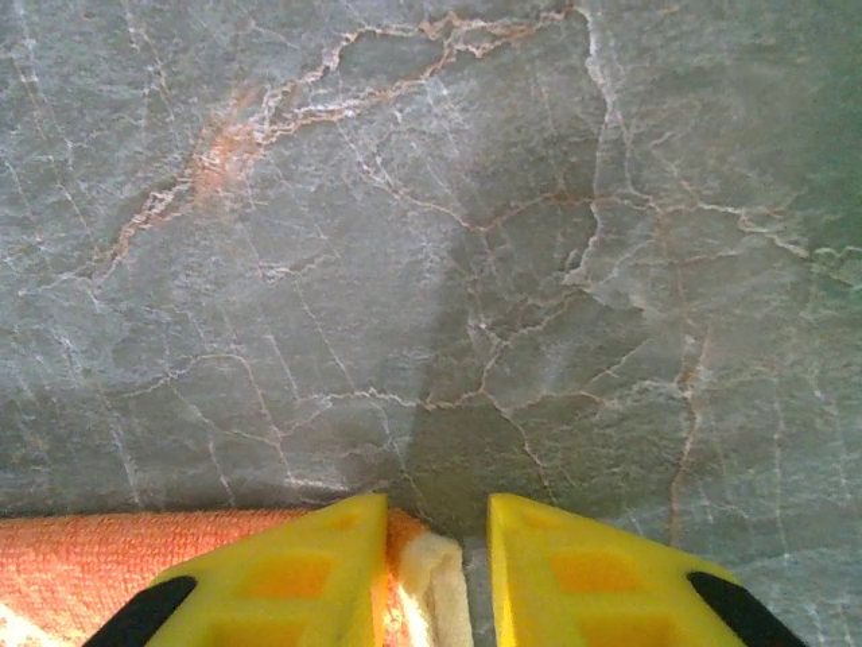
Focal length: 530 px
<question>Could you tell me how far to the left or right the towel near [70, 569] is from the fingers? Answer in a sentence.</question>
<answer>The side-to-side move that centers the gripper on the towel is 7.1 cm left.</answer>
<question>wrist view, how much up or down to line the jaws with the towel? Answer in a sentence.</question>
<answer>In the gripper's frame, the towel sits relative to its pointing line, up or down, at 1.5 cm down.</answer>
